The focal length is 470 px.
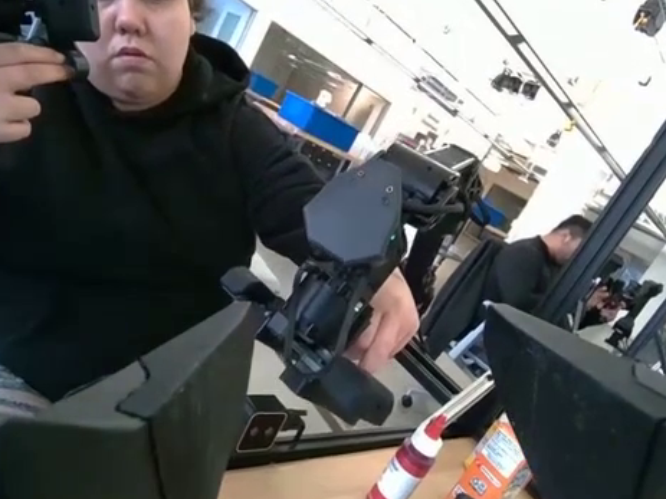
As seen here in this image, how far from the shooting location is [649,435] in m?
0.060

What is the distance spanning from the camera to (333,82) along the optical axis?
4837 millimetres

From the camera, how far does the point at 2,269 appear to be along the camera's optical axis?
1.648 feet

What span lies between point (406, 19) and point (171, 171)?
481.9cm

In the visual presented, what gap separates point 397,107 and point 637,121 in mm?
2213

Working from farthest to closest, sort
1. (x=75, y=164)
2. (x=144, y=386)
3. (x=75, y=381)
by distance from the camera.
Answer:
(x=75, y=381) → (x=75, y=164) → (x=144, y=386)

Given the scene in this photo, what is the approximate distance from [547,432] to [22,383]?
0.654 meters

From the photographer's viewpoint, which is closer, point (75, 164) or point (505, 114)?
point (75, 164)

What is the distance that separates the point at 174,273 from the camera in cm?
57.1

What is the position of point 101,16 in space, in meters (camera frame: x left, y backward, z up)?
(0.227, -0.452, 0.229)

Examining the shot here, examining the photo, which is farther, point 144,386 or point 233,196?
point 233,196

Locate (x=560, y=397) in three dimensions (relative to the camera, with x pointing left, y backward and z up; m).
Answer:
(-0.038, -0.079, -0.025)

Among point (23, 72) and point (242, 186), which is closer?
point (23, 72)

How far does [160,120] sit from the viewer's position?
1.764 feet

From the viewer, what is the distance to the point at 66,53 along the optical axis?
0.385 m

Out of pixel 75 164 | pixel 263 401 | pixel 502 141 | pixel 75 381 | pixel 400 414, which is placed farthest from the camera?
pixel 502 141

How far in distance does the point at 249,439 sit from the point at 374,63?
490.2cm

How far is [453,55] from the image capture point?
16.026 feet

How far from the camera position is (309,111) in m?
3.484

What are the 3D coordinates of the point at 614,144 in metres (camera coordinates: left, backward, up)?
(-2.506, -4.153, 0.936)

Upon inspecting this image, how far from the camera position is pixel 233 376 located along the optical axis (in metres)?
0.091

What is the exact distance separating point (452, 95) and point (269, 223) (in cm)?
490.0
